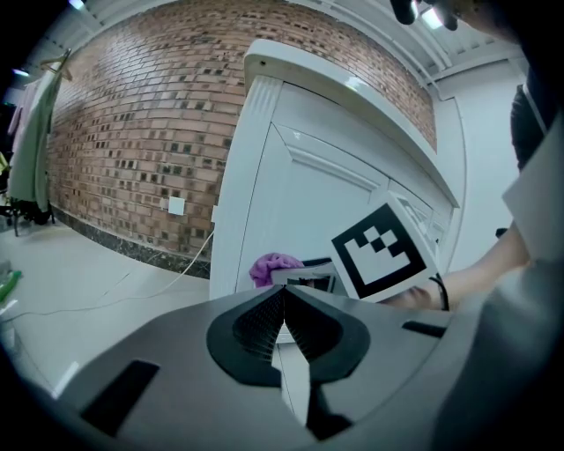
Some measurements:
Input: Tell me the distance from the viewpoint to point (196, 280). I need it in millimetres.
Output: 638 millimetres
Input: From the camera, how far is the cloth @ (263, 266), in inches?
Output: 7.6 inches
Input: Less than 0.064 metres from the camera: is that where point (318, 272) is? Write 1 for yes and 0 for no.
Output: 0
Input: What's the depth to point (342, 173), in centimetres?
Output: 22.9 centimetres
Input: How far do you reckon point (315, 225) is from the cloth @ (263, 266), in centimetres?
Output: 11.8 centimetres
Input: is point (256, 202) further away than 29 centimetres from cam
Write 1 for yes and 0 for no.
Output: 0
